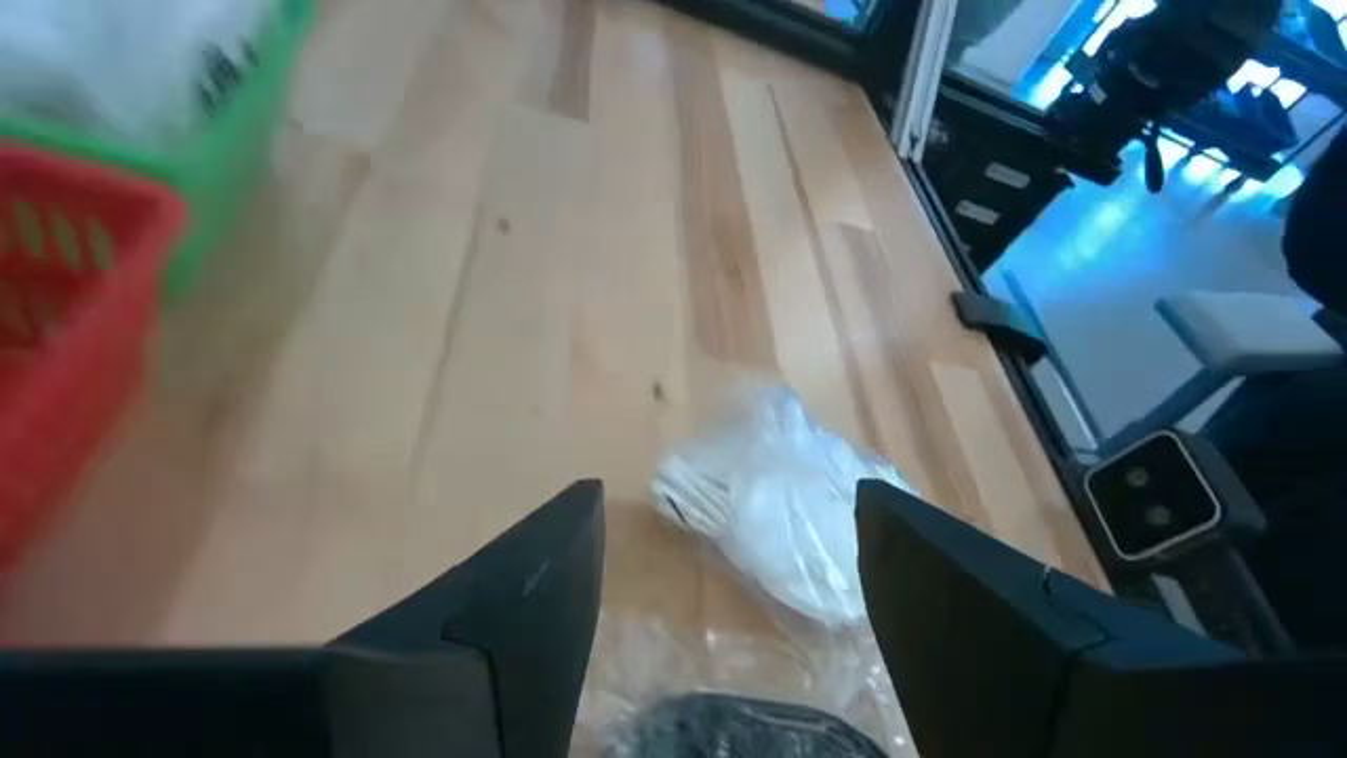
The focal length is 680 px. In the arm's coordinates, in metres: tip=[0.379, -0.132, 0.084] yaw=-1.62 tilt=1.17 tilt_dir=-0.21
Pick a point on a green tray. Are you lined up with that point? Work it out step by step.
Green tray: pixel (213, 167)
Spot straight below the gripper: (586, 710)
Error right in the image ≈ -0.121 m
Error up in the image ≈ 0.092 m
Image right, in the arm's axes = (cos(yaw), sin(yaw)) = (cos(-1.62), sin(-1.62)) = (-0.049, -0.999)
Image up, in the arm's axes = (-sin(yaw), cos(yaw)) = (0.999, -0.049)
Move = error right * image right + error up * image up = -0.121 * (-0.049, -0.999) + 0.092 * (0.999, -0.049) = (0.098, 0.116) m
Target = tip + move = (0.379, -0.132) + (0.098, 0.116) = (0.477, -0.016) m
Distance to move = sqrt(0.098^2 + 0.116^2) = 0.152 m
Lined up (within 0.02 m)? 0.152 >= 0.02, so no
